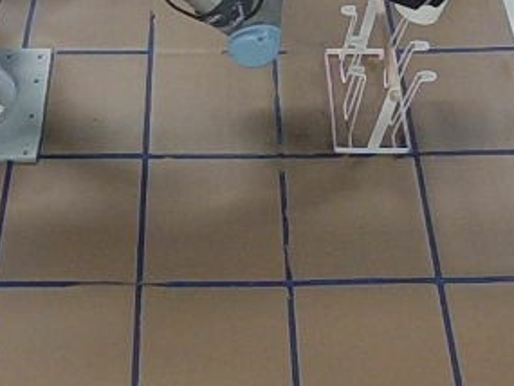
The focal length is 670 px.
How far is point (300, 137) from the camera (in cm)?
119.4
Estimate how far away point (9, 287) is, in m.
1.059
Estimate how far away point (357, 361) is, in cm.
99.9
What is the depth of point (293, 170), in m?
1.162
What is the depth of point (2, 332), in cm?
102.8
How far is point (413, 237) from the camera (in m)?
1.096
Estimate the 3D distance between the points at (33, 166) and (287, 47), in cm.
53.6
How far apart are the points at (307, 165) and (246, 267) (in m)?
0.225
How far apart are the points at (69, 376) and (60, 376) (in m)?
0.013
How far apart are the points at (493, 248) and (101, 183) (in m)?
0.661
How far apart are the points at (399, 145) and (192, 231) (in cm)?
40.3
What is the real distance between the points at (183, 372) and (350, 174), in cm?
44.4
